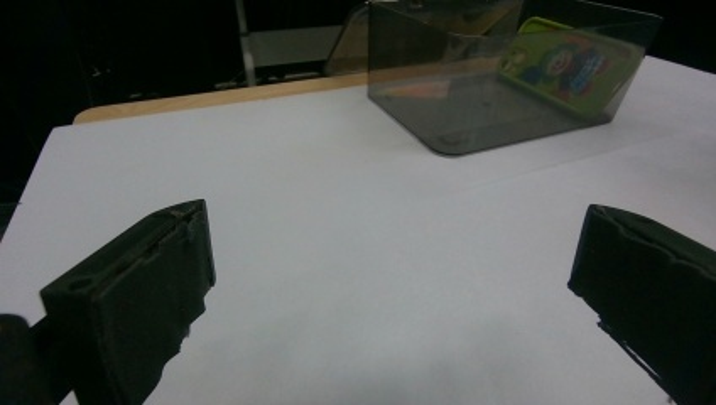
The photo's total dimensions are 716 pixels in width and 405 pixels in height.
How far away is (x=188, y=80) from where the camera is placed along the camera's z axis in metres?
1.54

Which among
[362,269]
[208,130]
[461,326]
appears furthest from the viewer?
[208,130]

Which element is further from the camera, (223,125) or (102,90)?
(102,90)

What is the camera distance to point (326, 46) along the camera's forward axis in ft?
5.55

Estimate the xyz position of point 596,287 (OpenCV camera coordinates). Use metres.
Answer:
(0.054, 0.019, 0.082)

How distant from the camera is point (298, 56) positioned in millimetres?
1668

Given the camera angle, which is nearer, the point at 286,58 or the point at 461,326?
the point at 461,326

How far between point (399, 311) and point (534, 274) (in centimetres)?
8.5

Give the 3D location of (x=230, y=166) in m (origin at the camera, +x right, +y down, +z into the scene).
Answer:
(-0.102, -0.029, 0.295)

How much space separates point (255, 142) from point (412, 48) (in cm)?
15.9

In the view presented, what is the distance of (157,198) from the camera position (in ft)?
0.85

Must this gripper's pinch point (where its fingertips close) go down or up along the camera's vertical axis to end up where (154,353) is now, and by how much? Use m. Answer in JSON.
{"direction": "down", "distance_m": 0.020}

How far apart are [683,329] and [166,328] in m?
0.09

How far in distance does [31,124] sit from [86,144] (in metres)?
1.15

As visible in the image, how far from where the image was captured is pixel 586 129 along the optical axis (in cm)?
36.5

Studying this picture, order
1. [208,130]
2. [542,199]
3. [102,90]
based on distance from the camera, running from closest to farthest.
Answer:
1. [542,199]
2. [208,130]
3. [102,90]

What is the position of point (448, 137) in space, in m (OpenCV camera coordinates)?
(0.076, -0.054, 0.304)

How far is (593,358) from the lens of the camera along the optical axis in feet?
0.56

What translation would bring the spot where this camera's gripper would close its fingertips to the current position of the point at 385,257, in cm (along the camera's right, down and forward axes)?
(0.7, 2.6, 10.7)

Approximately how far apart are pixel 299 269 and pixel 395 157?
14.3 cm

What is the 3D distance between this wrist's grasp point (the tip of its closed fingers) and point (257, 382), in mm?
101

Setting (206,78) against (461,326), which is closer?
(461,326)

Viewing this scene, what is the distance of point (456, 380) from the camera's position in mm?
161

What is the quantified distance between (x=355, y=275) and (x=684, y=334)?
15.7 centimetres

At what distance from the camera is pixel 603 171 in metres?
0.30

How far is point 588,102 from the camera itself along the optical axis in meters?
0.34

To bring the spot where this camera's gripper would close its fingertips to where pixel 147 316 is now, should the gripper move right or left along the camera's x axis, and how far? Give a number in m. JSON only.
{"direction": "left", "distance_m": 0.047}
